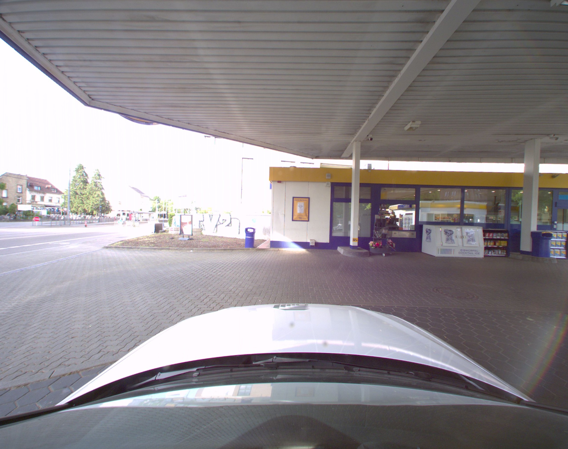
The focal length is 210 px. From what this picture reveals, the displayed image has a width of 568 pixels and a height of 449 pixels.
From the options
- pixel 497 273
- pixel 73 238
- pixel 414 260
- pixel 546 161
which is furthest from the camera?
pixel 73 238

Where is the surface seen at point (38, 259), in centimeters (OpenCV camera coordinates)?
(-984, 143, 840)

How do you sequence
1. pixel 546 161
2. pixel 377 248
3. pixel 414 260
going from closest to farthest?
pixel 414 260, pixel 377 248, pixel 546 161

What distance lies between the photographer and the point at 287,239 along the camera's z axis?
9381 millimetres

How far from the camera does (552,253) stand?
337 inches

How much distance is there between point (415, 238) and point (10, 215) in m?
61.6

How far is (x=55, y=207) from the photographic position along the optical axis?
6685 cm

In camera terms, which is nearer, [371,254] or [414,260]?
[414,260]

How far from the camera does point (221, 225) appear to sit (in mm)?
17124

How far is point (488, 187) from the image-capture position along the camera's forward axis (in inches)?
358

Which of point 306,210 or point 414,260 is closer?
point 414,260

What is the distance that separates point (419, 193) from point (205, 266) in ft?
36.2

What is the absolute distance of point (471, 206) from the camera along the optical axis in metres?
13.5

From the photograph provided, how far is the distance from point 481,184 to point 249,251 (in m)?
10.3

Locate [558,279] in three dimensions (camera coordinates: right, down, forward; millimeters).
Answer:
(7179, 1469, 5648)

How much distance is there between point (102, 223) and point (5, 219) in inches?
455

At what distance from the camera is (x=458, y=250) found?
824 cm

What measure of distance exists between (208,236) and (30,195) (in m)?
84.6

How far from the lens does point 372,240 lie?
889 centimetres

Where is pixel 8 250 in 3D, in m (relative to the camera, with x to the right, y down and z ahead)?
(-13.91, 1.31, 10.59)

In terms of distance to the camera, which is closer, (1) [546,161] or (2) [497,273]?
(2) [497,273]

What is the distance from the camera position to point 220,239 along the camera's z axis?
14.2 metres

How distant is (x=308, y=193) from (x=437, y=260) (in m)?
5.40
